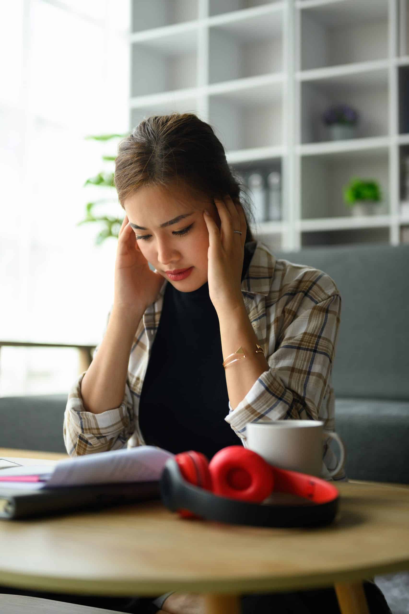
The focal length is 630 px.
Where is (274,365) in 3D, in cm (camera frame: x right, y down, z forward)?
(12, 10, 106)

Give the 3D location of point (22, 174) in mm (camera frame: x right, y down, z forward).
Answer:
(-1157, -838, 3994)

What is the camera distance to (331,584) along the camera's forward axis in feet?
1.57

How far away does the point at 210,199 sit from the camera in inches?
46.5

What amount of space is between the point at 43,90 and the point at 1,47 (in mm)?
380

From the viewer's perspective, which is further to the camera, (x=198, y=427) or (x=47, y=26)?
(x=47, y=26)

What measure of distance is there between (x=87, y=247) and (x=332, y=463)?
356 centimetres

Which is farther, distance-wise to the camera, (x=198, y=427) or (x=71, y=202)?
(x=71, y=202)

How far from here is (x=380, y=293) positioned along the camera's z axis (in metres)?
2.24

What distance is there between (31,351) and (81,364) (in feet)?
5.84

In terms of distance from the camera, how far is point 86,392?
1176 millimetres

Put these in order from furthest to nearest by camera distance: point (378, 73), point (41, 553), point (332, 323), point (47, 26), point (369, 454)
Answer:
1. point (47, 26)
2. point (378, 73)
3. point (369, 454)
4. point (332, 323)
5. point (41, 553)

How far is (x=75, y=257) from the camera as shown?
438cm

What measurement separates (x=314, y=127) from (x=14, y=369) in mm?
2364

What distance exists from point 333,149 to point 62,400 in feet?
6.67

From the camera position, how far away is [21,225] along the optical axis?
13.1ft

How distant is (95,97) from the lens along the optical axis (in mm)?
4535

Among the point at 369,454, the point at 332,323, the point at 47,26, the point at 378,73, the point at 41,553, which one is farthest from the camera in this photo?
the point at 47,26

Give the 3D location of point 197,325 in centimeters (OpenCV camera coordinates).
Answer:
(-1, 4, 126)

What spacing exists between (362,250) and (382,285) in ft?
0.51

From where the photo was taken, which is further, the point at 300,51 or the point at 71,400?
the point at 300,51

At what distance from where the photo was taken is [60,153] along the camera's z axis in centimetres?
430

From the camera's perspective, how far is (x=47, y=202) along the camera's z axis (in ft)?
13.7
